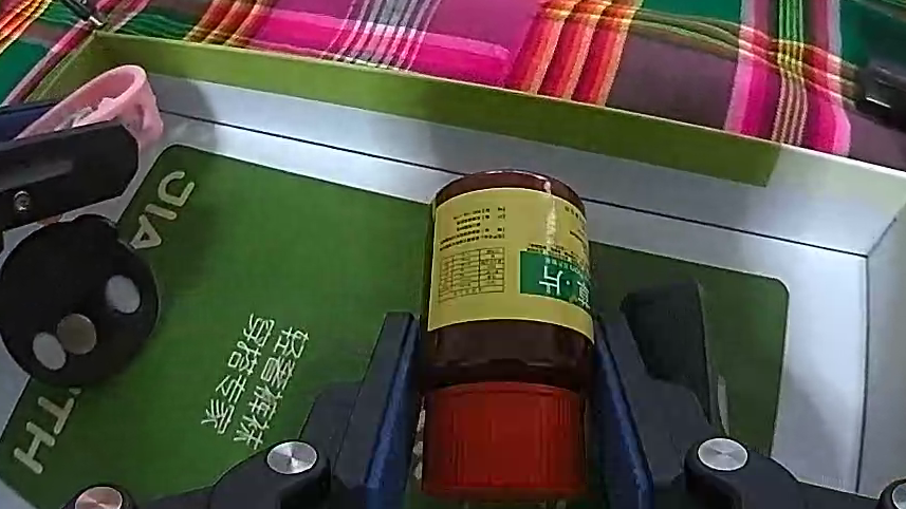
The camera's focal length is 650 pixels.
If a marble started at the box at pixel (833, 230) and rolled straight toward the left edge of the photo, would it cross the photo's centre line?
Yes

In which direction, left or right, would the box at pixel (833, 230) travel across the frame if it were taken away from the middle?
Right

